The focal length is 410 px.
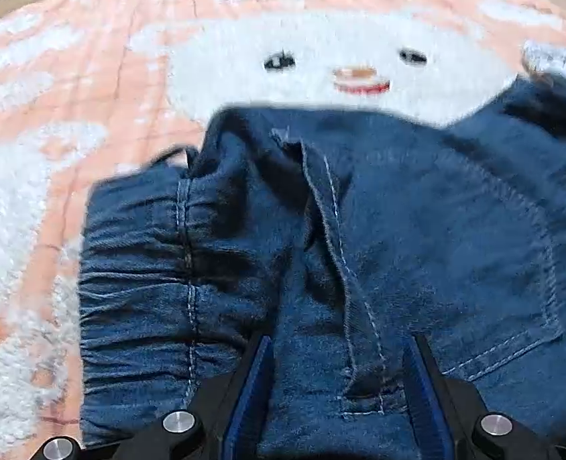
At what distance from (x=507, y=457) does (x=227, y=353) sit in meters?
0.08

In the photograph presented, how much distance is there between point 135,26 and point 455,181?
1.263ft

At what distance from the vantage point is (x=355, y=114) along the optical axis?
0.18m

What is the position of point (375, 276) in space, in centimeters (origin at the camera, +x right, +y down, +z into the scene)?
(2.9, 1.5, 12.7)

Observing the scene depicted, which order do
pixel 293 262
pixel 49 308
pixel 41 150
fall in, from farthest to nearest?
pixel 41 150
pixel 49 308
pixel 293 262

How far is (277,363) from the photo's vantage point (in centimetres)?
11.4

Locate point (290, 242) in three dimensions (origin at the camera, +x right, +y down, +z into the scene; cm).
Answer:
(0.2, 0.4, 13.3)

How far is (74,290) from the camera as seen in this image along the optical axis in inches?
6.17

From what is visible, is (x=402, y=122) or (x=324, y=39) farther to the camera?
(x=324, y=39)

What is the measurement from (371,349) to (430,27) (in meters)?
0.39

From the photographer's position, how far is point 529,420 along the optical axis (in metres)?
0.10

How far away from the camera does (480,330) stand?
12.1 cm

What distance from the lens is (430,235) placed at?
0.14m

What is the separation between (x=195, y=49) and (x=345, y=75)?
0.443 ft

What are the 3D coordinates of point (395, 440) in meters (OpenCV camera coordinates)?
(0.030, 0.058, 0.100)

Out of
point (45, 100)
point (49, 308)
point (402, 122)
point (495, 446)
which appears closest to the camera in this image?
point (495, 446)

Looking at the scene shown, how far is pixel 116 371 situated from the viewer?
11.1 cm

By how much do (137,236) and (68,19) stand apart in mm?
495

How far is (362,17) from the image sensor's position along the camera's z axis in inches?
15.43

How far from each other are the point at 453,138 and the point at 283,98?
12.6cm

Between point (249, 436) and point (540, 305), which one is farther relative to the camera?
point (540, 305)

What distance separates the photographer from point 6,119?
269 millimetres

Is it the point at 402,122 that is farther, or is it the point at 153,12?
the point at 153,12
